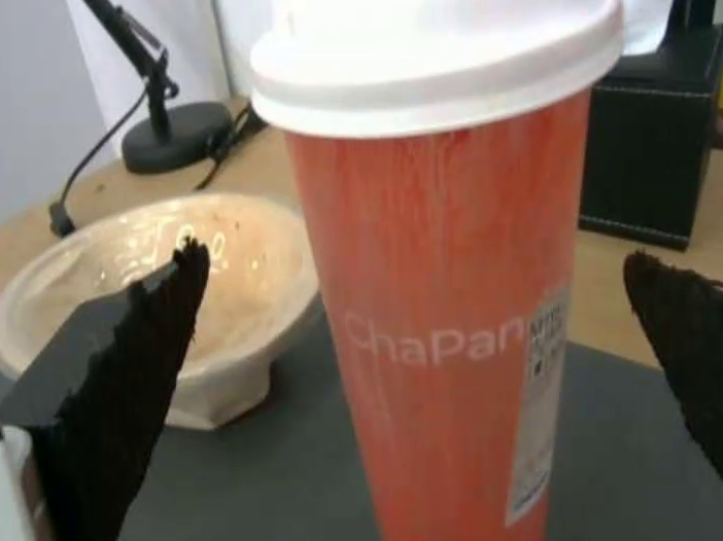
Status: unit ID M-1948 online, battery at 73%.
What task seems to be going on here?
The gripper seems to be moving in to grasp the tall lidded cup.
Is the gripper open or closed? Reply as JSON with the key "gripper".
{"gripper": "open"}
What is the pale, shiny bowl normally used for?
It is normally used for holding food or small items.
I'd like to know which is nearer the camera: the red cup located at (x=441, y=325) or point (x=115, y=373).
point (x=115, y=373)
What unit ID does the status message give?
The unit ID is M-1948.
